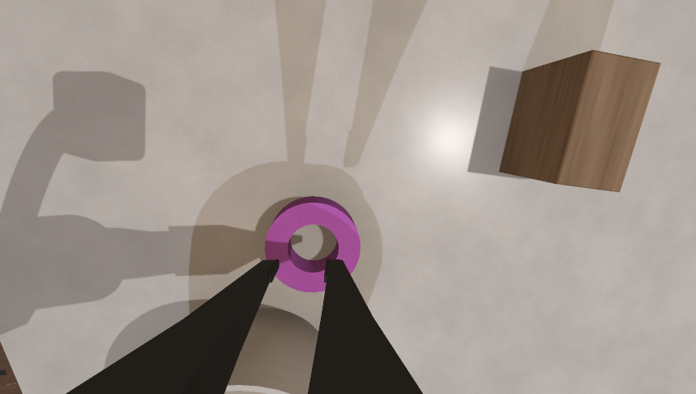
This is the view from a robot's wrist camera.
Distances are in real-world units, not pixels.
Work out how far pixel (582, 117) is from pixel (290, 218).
0.166 m
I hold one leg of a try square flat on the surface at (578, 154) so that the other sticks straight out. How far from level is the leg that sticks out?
90 degrees
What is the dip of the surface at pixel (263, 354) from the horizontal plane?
85 degrees
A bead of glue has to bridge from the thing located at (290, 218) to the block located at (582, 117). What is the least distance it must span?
0.107 m
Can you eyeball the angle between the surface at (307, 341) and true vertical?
11 degrees
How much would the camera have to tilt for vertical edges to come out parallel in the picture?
77 degrees
